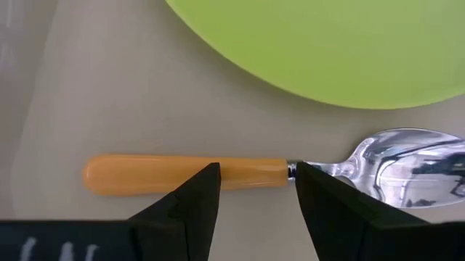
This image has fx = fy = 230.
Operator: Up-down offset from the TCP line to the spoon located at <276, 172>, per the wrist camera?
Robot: 0.3 cm down.
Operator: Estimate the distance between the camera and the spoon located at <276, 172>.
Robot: 11.4 cm.
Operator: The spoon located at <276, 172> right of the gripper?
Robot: Yes.
